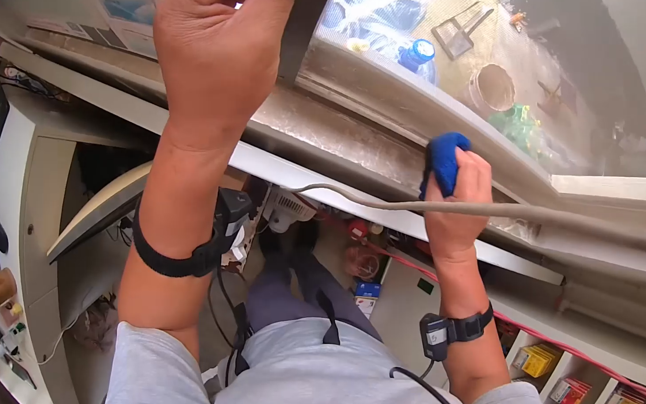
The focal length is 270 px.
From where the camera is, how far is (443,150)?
30.2 cm

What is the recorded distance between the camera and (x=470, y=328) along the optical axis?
0.297m

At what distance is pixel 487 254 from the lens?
2.002 feet

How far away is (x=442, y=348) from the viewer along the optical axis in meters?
0.307

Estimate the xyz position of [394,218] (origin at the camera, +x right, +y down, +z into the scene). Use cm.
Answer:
(13.4, 3.2, 50.2)

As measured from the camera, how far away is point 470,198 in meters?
0.273

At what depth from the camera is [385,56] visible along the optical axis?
0.590 metres

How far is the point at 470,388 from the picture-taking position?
0.271 meters

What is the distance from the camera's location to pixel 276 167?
1.536ft

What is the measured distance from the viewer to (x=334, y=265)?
4.617ft
